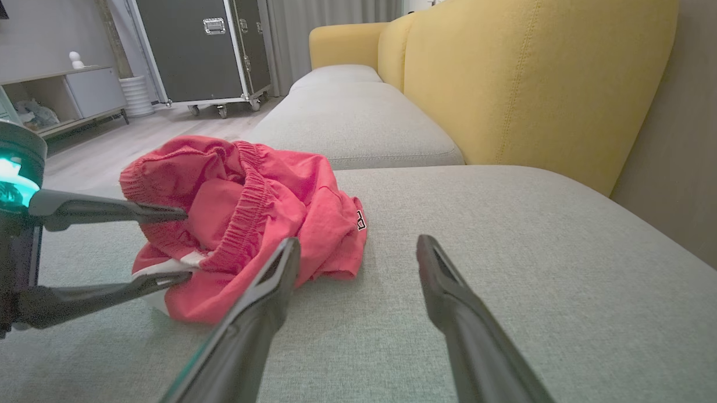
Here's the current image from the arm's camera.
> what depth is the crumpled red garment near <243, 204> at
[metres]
0.206
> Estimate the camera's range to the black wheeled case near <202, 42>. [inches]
89.8
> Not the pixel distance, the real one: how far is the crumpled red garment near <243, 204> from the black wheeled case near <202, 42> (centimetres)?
267.4
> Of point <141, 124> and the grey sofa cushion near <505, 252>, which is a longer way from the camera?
point <141, 124>
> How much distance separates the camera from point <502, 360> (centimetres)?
6.4
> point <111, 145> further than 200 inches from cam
no
